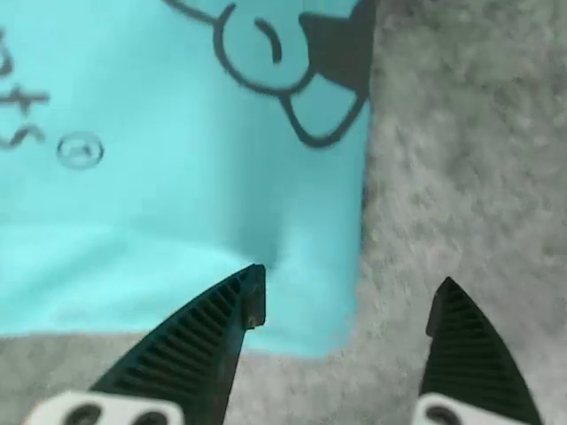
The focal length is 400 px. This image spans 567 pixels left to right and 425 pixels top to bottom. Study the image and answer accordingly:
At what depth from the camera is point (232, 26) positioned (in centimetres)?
12.2

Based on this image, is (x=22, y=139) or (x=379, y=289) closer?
(x=22, y=139)

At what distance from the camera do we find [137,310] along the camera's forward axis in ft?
0.573

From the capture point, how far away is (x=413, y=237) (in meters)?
0.159

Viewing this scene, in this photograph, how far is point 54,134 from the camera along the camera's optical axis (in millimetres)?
137

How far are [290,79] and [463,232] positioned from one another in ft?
0.295

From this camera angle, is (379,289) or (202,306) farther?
(379,289)

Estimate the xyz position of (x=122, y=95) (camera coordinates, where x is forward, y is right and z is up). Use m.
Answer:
(0.131, -0.055, 0.039)

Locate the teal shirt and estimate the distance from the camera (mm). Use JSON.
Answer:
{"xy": [178, 177], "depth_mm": 145}

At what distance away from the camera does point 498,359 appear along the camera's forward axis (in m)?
0.087

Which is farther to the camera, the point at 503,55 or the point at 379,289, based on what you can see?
the point at 379,289

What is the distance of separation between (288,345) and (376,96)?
0.118 meters

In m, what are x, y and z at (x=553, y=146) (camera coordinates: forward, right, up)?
(0.141, 0.092, 0.023)

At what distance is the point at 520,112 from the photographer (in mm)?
136

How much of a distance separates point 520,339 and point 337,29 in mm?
161

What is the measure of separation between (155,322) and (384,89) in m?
0.136

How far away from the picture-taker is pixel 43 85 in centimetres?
12.9

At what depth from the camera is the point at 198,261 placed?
163mm
